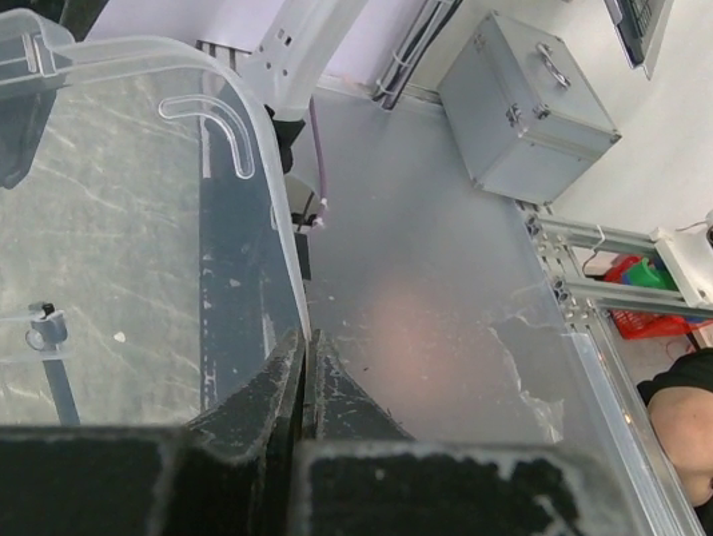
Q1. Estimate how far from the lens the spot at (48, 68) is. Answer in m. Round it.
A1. From the viewpoint of this photo, the spot at (48, 68) is 0.13 metres away.

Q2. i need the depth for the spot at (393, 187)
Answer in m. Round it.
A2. The estimated depth of the spot at (393, 187) from the camera is 0.76 metres.

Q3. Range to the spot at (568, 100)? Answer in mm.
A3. The spot at (568, 100) appears at a camera distance of 771 millimetres.

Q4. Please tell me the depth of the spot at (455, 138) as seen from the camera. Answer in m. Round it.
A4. Relative to the camera, the spot at (455, 138) sits at a depth of 0.89 metres.

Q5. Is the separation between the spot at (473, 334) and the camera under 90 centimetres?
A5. Yes.

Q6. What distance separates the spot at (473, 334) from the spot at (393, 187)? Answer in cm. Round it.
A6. Measured in 3D, the distance from the spot at (473, 334) to the spot at (393, 187) is 24 centimetres.

